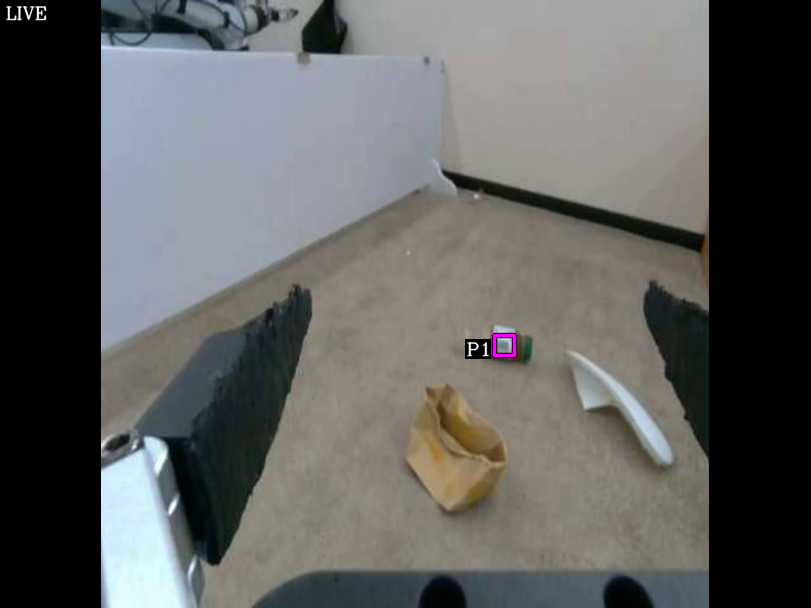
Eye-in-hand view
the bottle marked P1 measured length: 9.4 cm
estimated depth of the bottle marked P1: 88.2 cm
